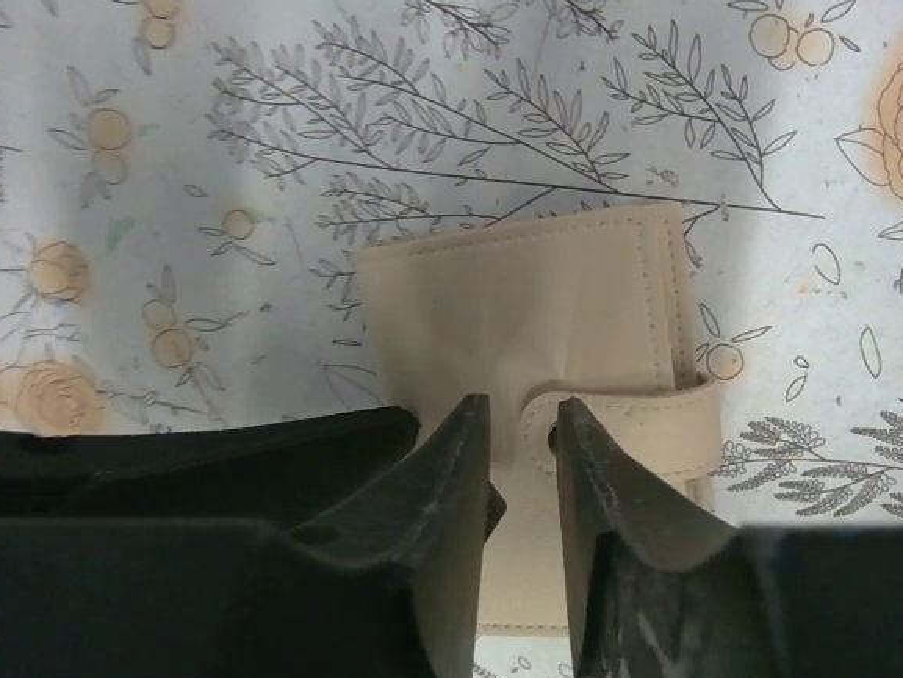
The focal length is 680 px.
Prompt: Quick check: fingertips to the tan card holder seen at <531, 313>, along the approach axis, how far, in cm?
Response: 2.3 centimeters

